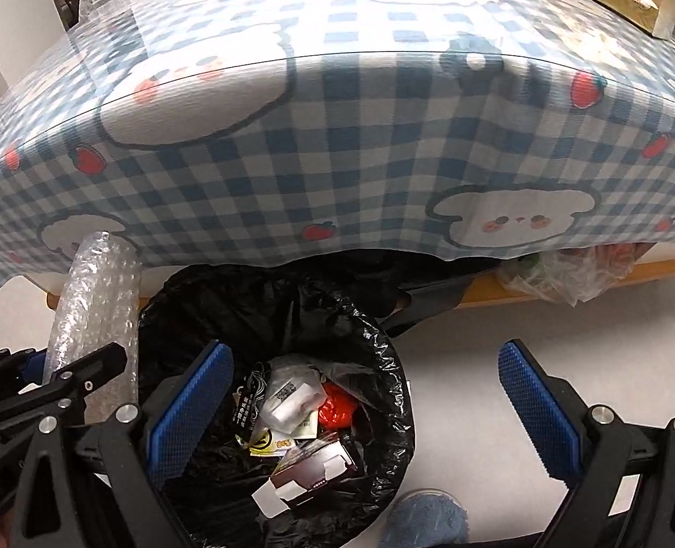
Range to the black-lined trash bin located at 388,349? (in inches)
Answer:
10.1 inches
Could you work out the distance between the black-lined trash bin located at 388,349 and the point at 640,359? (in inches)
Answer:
23.4 inches
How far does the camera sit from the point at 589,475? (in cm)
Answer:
4.3 centimeters
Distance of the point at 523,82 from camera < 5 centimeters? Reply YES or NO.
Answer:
NO
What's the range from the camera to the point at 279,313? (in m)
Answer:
0.359 meters
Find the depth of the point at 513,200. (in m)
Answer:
0.179 meters
